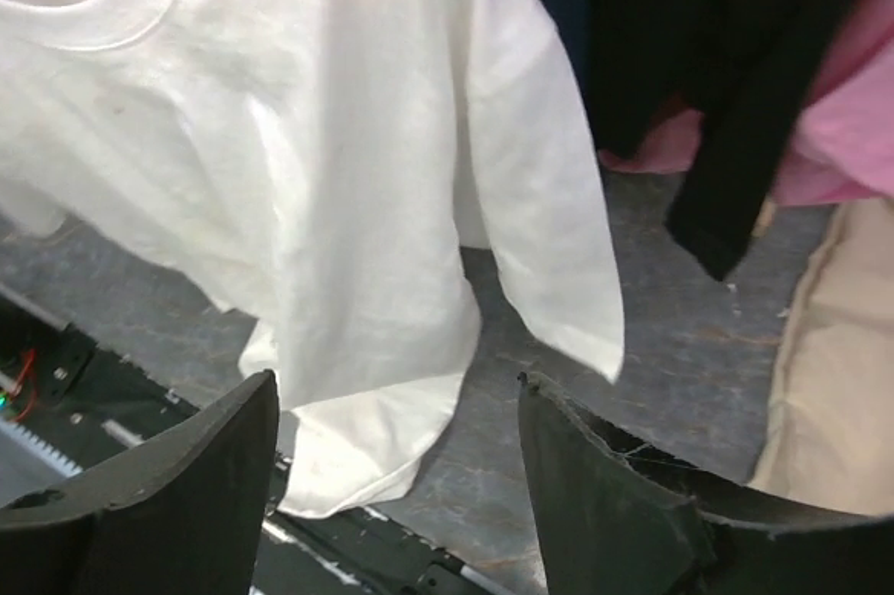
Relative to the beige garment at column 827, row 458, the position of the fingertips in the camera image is higher.
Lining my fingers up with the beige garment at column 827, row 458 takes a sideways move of 31.6 cm to the right.
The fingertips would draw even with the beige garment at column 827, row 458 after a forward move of 11.8 cm.
